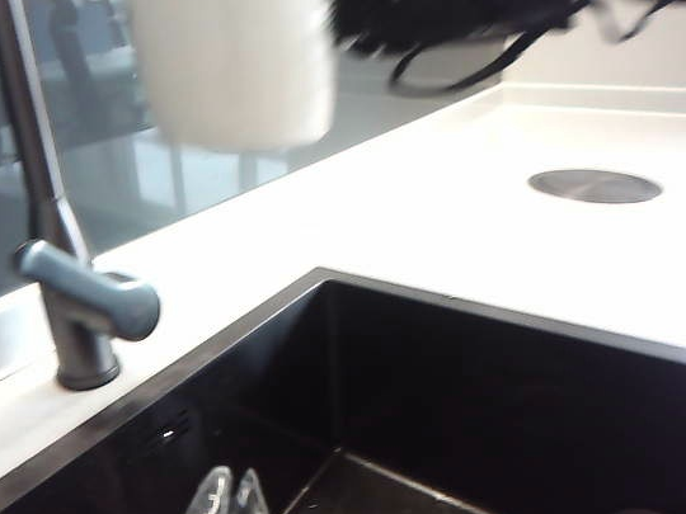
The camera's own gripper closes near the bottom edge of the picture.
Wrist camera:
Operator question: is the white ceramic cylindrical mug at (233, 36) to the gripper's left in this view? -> yes
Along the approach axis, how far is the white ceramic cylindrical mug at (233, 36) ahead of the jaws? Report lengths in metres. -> about 0.17 metres
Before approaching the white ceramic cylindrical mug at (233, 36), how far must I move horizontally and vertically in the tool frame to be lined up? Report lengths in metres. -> left 0.01 metres / up 0.05 metres
